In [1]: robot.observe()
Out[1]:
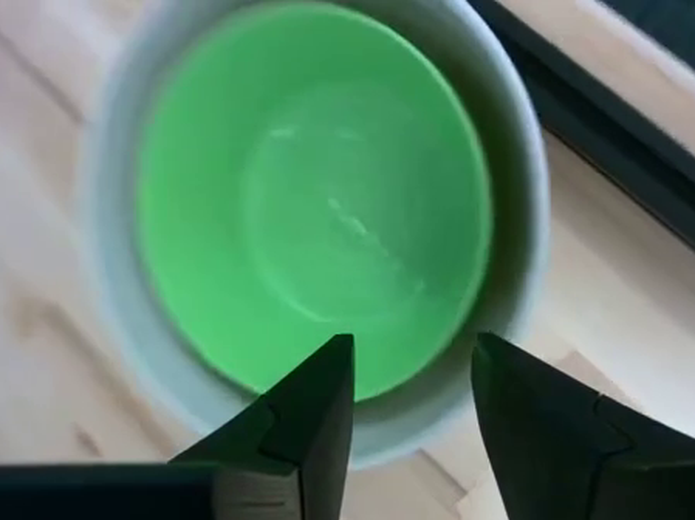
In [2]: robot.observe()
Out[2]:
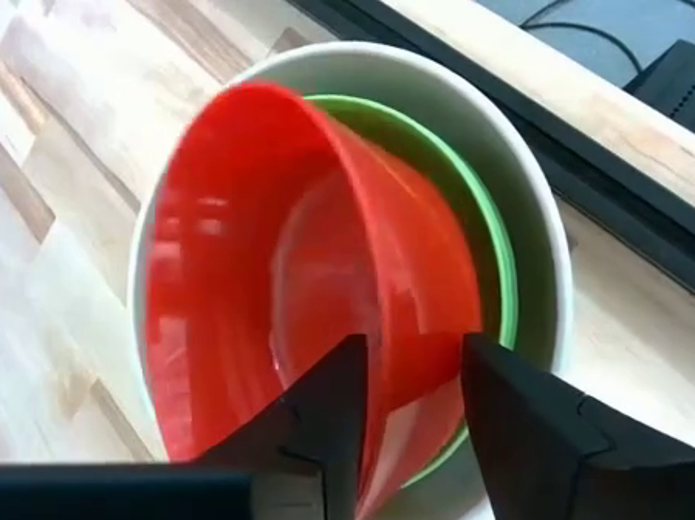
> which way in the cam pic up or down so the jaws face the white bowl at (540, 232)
The gripper should go up.
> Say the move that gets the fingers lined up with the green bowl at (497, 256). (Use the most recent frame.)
Shift it 20 mm to the right and 16 mm up.
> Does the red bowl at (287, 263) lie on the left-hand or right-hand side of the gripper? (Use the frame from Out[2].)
I'm going with left.
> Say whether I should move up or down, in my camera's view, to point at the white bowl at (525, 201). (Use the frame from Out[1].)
Up, in its own frame.
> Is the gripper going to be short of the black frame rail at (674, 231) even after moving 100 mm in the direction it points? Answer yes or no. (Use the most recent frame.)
No
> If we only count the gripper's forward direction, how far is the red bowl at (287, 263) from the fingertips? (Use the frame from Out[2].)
Around 68 mm forward.
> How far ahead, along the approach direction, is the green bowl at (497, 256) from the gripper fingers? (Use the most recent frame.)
Close to 25 mm.
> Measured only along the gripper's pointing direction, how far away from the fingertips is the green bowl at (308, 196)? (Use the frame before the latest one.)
99 mm ahead.
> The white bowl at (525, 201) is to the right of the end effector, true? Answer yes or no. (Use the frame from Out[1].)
Yes
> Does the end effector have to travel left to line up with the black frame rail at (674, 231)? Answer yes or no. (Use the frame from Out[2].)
No
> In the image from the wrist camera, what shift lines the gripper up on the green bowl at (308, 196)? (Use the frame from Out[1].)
Jog 37 mm to the left and 17 mm up.
